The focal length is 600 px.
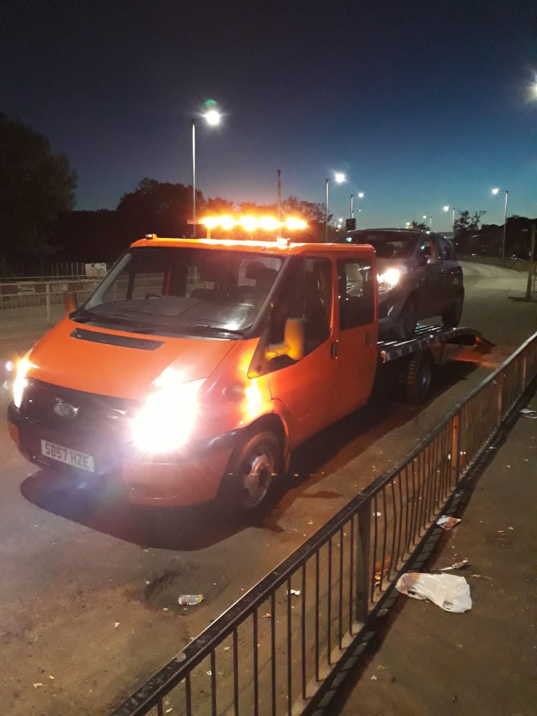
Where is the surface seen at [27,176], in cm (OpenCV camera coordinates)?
(-1340, -1008, 3359)

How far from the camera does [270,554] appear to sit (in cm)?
433

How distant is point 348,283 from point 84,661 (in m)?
4.04

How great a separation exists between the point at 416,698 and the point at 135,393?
249 cm

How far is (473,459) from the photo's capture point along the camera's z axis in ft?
20.0

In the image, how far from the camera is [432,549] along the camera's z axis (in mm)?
4371

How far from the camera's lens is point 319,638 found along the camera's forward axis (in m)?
3.40

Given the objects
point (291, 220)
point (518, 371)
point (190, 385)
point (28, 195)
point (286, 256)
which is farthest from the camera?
point (28, 195)

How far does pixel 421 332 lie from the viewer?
966cm

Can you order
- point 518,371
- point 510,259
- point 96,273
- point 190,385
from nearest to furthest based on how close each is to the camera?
point 190,385 < point 518,371 < point 96,273 < point 510,259

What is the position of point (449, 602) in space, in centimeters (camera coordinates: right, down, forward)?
(110, 149, 367)

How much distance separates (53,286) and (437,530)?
1413 cm

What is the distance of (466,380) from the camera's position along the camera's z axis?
1030cm

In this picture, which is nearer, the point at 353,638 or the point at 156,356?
the point at 353,638

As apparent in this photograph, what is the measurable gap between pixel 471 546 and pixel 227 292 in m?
2.82

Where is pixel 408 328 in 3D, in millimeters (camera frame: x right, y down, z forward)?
(2163, -452, 9336)

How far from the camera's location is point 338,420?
678 cm

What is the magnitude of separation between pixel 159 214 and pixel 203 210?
172 inches

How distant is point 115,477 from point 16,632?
1116 mm

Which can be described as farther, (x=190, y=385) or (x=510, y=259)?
(x=510, y=259)

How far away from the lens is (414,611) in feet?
11.8

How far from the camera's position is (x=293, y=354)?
477 cm

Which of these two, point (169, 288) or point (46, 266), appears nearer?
point (169, 288)
